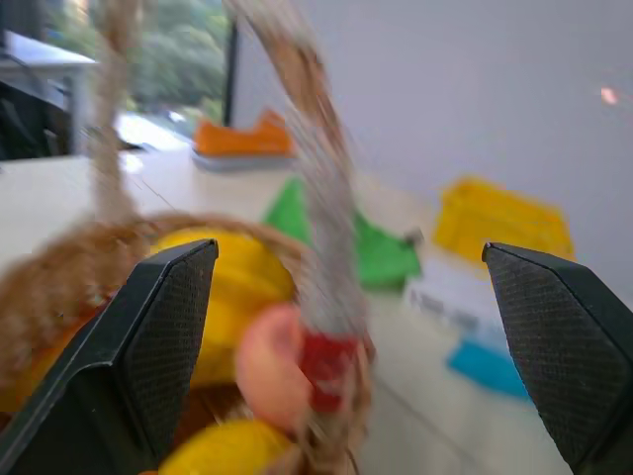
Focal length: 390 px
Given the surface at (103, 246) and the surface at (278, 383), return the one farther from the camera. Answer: the surface at (103, 246)
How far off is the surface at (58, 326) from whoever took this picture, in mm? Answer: 225mm
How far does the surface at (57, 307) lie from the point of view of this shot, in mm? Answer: 222mm
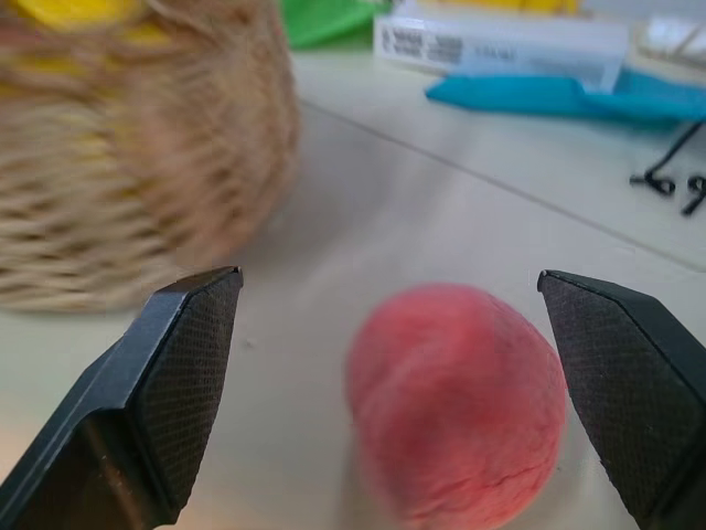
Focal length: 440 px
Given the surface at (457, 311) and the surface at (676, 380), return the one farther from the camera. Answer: the surface at (457, 311)
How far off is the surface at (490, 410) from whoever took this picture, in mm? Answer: 101mm
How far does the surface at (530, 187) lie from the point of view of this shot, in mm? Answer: 252mm
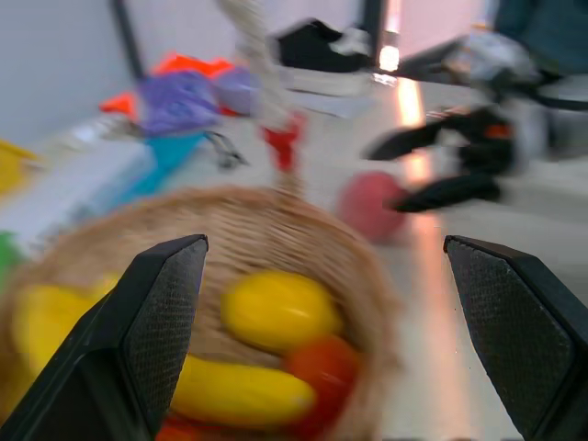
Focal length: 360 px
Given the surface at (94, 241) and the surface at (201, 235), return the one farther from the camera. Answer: the surface at (94, 241)
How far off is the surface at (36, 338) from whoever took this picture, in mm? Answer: 156mm
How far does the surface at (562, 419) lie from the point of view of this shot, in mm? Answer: 60mm
